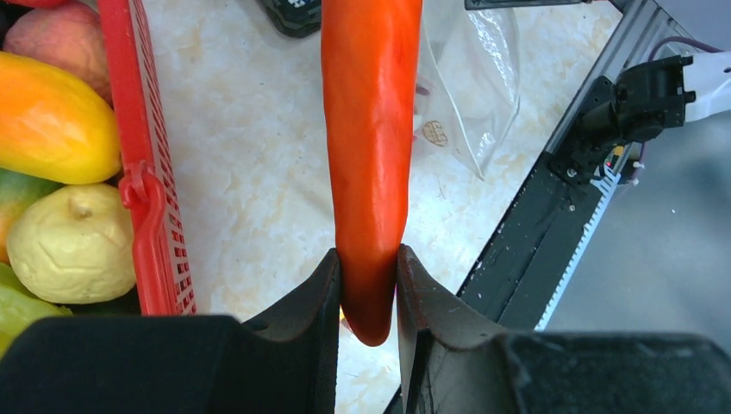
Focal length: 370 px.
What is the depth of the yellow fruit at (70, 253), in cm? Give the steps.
True size ~ 6.8 cm
Opposite edges: (66, 186), (74, 303)
Size in the image = sqrt((74 - 66)**2 + (303 - 186)**2) = 117 px
Distance from the camera = focal length * true size / size in the image = 370 * 6.8 / 117 = 21.5 cm
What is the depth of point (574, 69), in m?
0.596
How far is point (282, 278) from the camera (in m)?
0.434
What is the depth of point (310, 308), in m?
0.086
